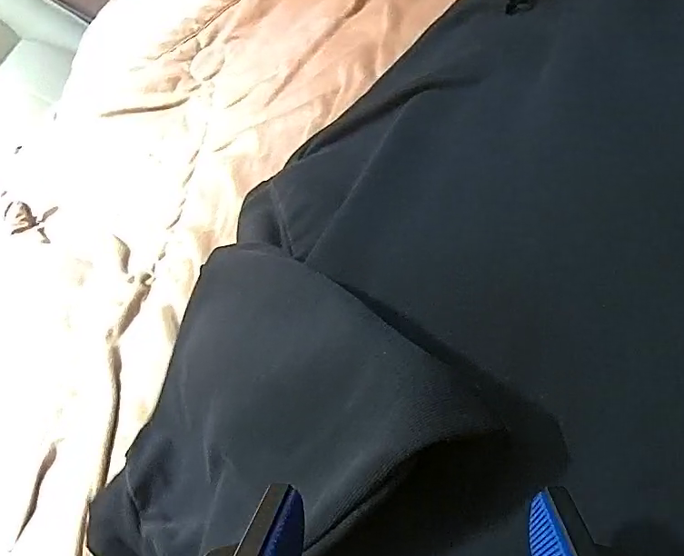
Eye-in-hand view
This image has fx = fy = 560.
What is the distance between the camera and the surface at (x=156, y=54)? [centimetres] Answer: 72.9
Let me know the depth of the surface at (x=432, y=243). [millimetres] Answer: 204
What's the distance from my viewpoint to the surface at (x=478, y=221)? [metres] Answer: 0.194
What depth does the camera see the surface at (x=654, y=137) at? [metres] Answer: 0.158
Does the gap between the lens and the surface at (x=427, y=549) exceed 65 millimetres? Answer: Yes.
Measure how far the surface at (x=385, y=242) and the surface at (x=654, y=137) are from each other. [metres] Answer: 0.108
